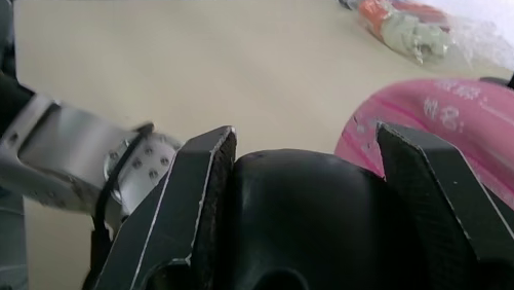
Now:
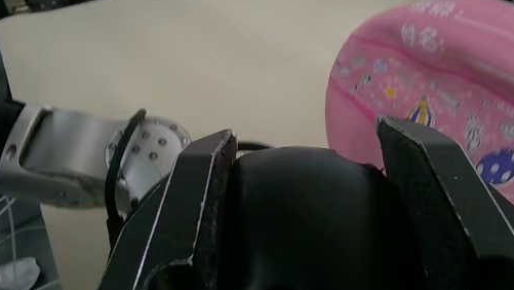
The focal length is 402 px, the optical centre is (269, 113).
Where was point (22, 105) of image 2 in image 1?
[31, 93]
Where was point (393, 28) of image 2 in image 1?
[416, 98]
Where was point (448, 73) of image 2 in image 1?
hidden
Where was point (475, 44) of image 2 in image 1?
[494, 134]
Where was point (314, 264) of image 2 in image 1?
on the gripper
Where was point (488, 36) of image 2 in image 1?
[508, 129]
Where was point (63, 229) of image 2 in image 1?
[40, 225]
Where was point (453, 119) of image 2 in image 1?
hidden
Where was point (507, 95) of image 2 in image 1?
out of view
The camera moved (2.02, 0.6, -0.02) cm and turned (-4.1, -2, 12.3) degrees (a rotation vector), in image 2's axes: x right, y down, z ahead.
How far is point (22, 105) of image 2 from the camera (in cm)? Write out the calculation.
Same point in image 1: (31, 93)
Lens distortion: too large to triangulate
Depth ≈ 26.1 cm
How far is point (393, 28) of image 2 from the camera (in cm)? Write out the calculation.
Same point in image 1: (416, 98)
Lens distortion: small
Without the rotation = (416, 98) rotated by (4.1, 2, -12.3) degrees = (423, 36)
Shift in x = 423 - 393 = 30 px
Pixels from centre = 423 - 269 = 154 px
Depth = (focal length × move right - pixels from centre × move ahead) / shift = (402 × 2.02 - 154 × (-0.02)) / 30 = (812.04 - (-3.08)) / 30 = 815.12 / 30 = 27.2 cm
